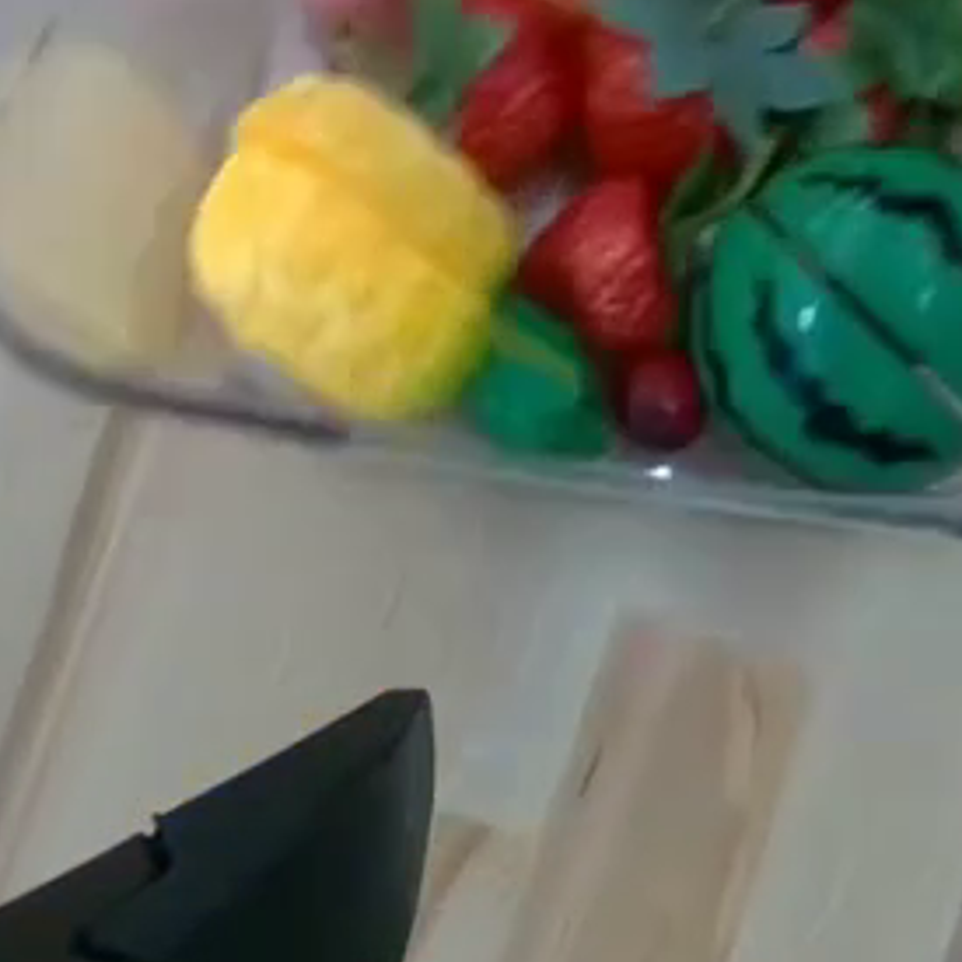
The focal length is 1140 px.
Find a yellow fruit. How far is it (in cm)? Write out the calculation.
Pixel: (344, 243)
Endpoints: (226, 161), (489, 341)
Size in the image = sqrt((489 - 226)^2 + (341 - 161)^2) = 319 px
Real size ≈ 4.9 cm
Depth = focal length * real size / size in the image = 1140 * 4.9 / 319 = 17.5 cm
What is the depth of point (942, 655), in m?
0.236
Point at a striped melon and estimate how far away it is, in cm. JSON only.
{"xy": [869, 316], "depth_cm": 17.8}
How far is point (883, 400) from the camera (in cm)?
18.3
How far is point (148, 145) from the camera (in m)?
0.219
